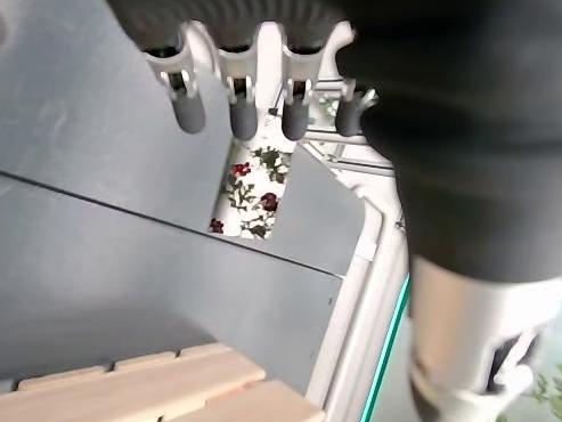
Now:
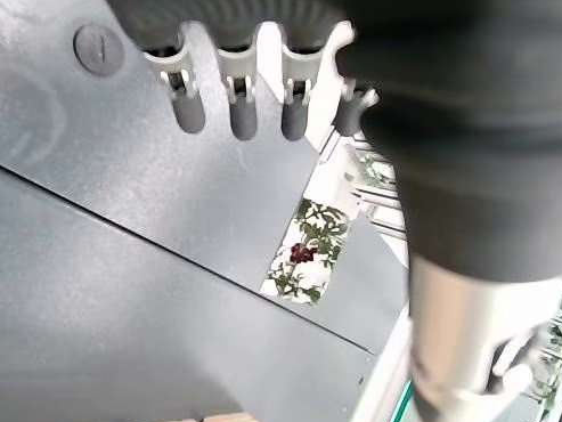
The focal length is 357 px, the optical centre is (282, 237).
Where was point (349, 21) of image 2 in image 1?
on the gripper
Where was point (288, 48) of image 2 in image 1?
on the gripper
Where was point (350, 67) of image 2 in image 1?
on the gripper
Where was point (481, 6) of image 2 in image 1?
on the gripper
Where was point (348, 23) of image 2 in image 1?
on the gripper
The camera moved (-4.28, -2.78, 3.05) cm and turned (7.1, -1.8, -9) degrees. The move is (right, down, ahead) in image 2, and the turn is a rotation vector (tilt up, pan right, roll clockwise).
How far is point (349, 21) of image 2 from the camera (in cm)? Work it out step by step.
In image 1: it moves with the camera, so can't triangulate
Depth by eye ≈ 6.3 cm
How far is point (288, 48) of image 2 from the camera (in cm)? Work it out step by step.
In image 1: it moves with the camera, so can't triangulate
Depth by eye ≈ 11.2 cm
